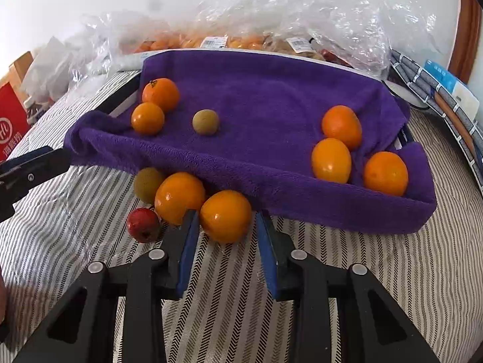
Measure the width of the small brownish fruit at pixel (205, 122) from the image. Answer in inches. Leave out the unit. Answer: 1.0
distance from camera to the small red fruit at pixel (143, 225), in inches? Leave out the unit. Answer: 4.7
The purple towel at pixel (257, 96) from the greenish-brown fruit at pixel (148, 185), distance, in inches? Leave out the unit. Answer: 6.4
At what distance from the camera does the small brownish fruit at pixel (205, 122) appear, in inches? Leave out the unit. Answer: 7.1
